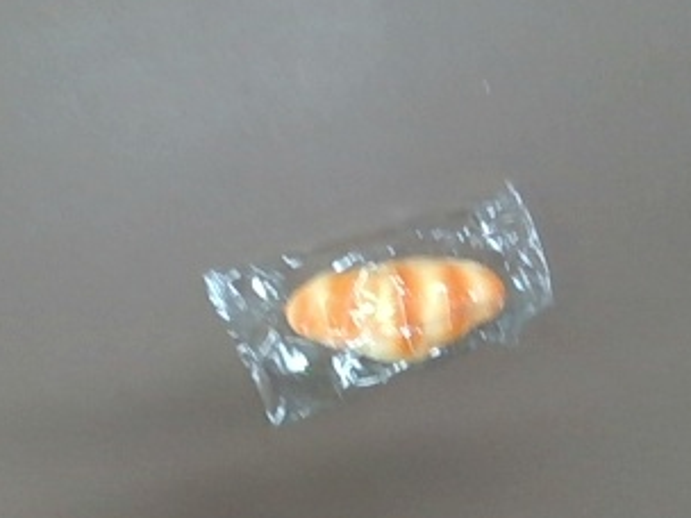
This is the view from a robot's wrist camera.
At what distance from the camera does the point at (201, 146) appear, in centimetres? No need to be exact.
54

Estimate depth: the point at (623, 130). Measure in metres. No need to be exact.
0.56

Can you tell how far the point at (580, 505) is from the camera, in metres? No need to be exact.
0.58

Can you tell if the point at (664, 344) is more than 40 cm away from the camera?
Yes.

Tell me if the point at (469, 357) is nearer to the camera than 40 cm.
No.

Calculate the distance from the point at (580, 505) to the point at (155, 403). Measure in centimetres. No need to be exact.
29

